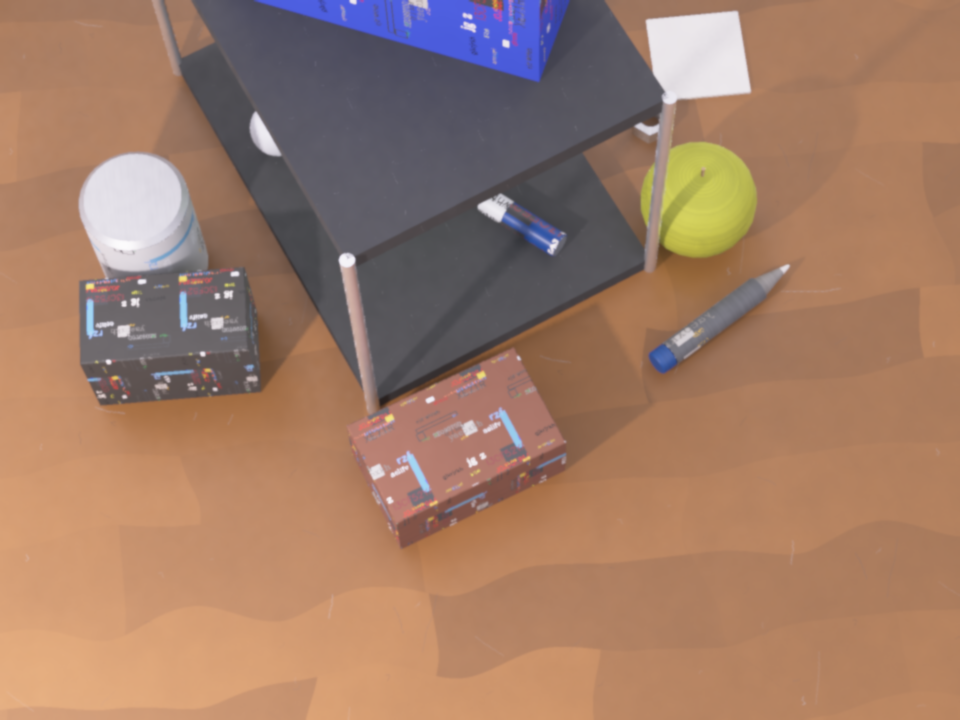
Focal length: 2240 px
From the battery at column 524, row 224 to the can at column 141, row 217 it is 0.27 meters.
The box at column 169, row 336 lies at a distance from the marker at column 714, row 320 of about 0.38 meters.
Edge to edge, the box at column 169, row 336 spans 0.12 meters.
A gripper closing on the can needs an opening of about 0.07 meters.
